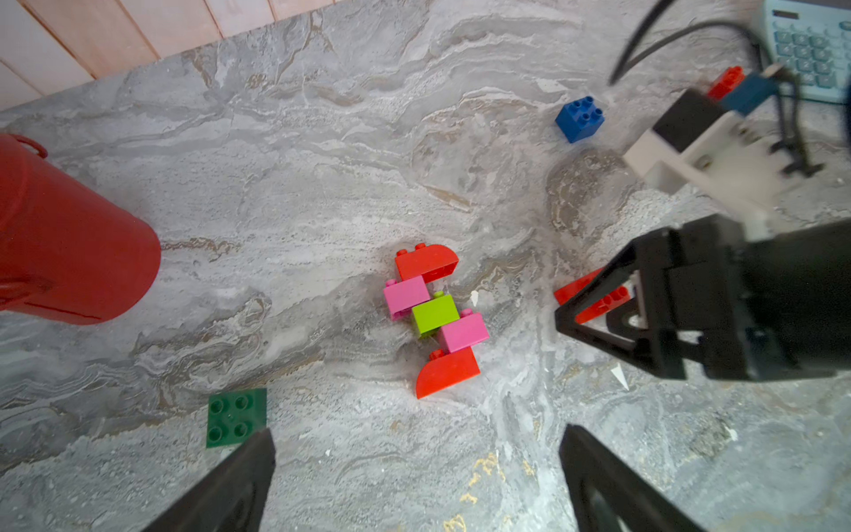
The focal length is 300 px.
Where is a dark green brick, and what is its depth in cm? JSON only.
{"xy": [236, 416], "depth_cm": 20.1}
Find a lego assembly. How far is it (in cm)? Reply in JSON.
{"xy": [434, 317], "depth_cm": 21.9}
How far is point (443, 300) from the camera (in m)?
0.224
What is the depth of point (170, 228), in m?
0.262
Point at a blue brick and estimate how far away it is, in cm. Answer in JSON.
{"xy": [580, 117], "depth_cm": 29.8}
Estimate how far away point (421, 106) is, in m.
0.320
